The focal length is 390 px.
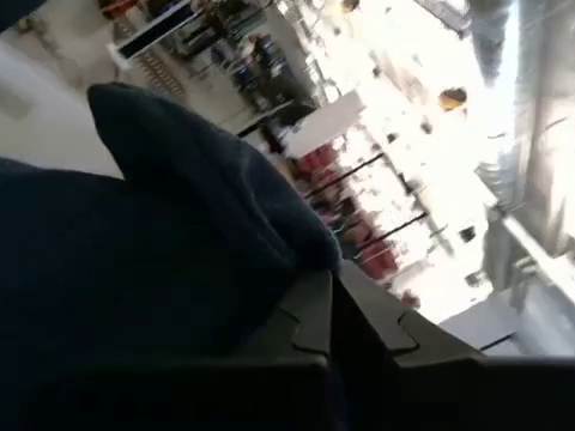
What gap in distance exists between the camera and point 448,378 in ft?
0.13

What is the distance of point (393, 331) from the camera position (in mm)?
65

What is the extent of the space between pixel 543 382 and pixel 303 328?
0.04m

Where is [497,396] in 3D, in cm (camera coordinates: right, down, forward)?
(1.9, 1.7, 3.5)

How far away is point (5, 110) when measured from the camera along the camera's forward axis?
32.1 cm

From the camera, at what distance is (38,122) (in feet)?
1.10

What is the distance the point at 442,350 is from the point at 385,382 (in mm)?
10

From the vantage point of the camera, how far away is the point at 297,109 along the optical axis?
10.674 ft

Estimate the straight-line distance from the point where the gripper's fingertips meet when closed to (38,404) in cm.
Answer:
8.1

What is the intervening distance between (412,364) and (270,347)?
2.1cm

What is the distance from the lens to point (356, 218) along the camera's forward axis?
3.58 meters

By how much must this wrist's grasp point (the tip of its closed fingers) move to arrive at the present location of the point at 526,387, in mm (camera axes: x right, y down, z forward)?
(11, -3, -75)

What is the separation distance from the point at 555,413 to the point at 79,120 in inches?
15.65

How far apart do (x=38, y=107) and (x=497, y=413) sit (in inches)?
15.55

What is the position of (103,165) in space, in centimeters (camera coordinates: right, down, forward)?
(-17.9, -4.8, 37.6)

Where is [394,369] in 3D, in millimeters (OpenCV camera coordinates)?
(15, 22, 56)

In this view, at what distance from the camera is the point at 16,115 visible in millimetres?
325

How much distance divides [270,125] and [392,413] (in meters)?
3.24

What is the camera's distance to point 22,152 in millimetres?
332

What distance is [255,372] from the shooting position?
3.4 cm
